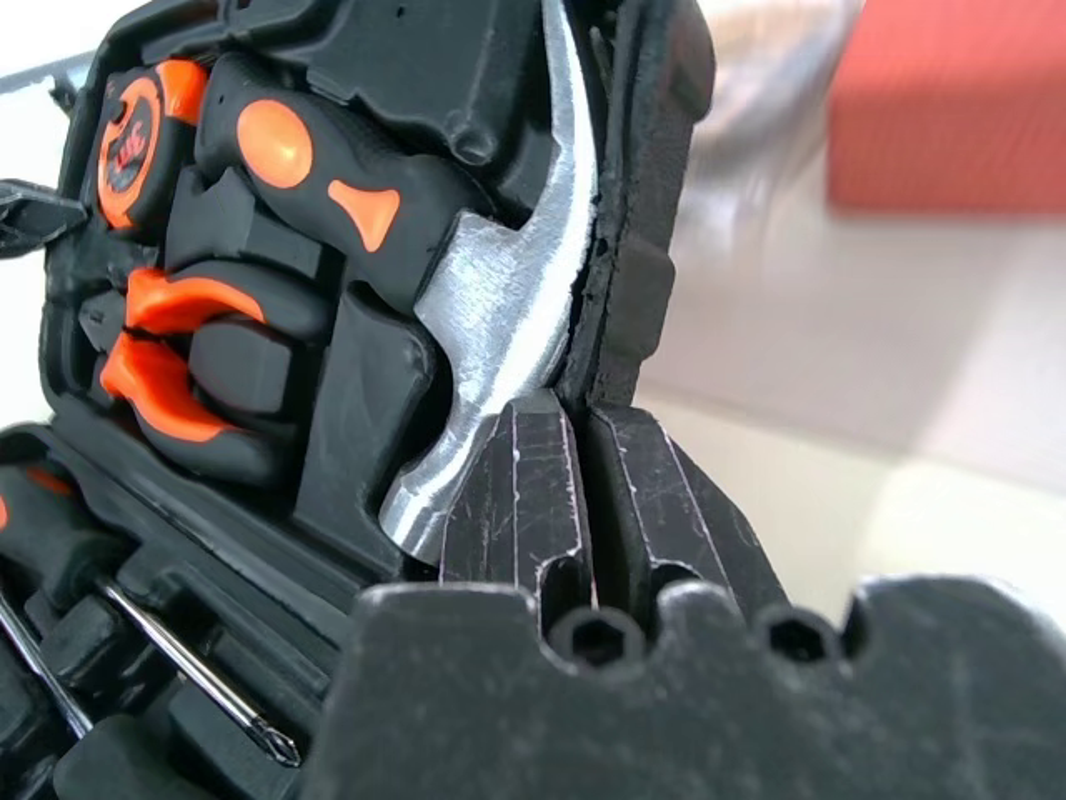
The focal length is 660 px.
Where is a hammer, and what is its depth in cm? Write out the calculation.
Location: (485, 284)
Opposite edges: (398, 545), (585, 98)
Size in the image = √((585 − 398)² + (545 − 98)²) = 485 px
True size ≈ 8.2 cm
Distance = focal length × true size ÷ size in the image = 660 × 8.2 ÷ 485 = 11.2 cm
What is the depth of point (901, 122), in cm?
20.5
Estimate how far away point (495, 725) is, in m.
0.042
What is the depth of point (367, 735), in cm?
4.2
